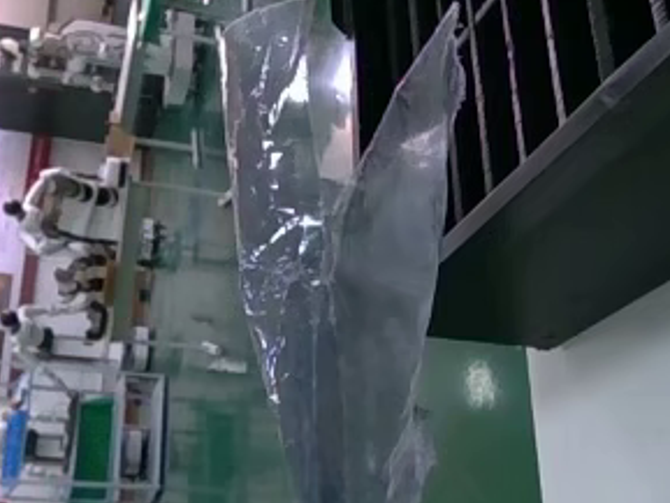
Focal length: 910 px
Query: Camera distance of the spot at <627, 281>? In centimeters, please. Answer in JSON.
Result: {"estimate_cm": 55.7}
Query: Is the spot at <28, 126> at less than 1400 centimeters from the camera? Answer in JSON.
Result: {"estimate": true}
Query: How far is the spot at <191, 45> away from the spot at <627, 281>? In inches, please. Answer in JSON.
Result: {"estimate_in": 231.5}
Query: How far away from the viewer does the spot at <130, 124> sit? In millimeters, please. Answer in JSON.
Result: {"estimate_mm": 5522}
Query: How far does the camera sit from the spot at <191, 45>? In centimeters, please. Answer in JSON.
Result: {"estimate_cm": 614.9}
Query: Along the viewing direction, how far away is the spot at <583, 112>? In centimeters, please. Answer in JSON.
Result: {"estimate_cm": 40.3}
